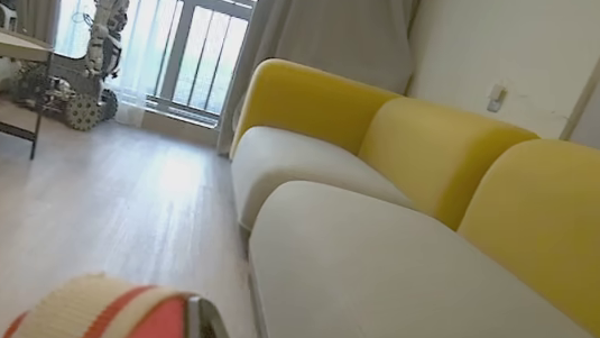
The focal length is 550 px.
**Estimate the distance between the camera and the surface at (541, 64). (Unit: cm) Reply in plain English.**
That's 231 cm.

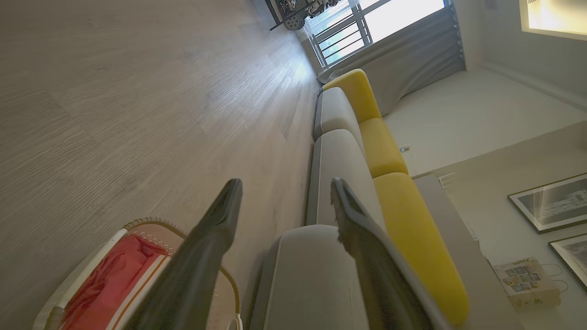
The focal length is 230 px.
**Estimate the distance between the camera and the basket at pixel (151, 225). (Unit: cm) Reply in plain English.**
That's 38 cm.

